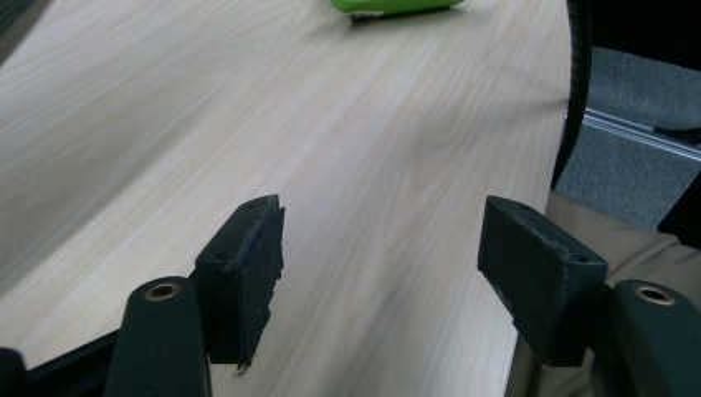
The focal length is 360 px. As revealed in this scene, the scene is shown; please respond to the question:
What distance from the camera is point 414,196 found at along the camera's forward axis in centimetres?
20.2

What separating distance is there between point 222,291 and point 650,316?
7.6 cm

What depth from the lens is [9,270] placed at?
170mm

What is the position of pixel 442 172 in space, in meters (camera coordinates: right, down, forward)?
(0.054, -0.015, 0.212)

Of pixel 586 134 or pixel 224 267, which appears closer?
pixel 224 267

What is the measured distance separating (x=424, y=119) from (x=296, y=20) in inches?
6.11

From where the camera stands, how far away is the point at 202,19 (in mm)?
305

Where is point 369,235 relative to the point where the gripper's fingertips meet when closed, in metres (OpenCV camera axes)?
(0.000, 0.012, 0.073)

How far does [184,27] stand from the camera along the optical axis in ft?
0.976

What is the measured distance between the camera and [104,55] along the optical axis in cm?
27.2

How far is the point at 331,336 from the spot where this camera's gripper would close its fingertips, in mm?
70

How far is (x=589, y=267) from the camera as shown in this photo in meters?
0.070

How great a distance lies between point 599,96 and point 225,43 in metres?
1.385

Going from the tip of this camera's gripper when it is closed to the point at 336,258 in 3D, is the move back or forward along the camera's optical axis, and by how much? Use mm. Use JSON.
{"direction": "forward", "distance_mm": 65}

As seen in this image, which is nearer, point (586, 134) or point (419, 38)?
point (419, 38)

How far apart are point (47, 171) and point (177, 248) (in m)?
0.101

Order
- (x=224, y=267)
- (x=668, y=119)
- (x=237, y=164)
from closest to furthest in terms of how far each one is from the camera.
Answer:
(x=224, y=267) < (x=237, y=164) < (x=668, y=119)

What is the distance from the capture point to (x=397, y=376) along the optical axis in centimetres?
14.8

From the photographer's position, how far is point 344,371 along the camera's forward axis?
0.487ft

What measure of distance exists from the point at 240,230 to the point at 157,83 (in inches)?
8.82

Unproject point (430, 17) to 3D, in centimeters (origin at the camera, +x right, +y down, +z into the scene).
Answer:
(7.1, -16.1, 31.8)

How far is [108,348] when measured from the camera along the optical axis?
62mm

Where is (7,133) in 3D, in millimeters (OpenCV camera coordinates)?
(-213, -41, 222)

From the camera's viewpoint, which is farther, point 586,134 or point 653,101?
point 653,101

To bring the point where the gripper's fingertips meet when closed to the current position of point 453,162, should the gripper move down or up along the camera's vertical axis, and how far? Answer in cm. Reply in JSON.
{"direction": "up", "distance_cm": 2.9}

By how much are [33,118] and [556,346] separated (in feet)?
0.996

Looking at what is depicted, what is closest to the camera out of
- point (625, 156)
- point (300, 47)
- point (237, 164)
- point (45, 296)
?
point (45, 296)
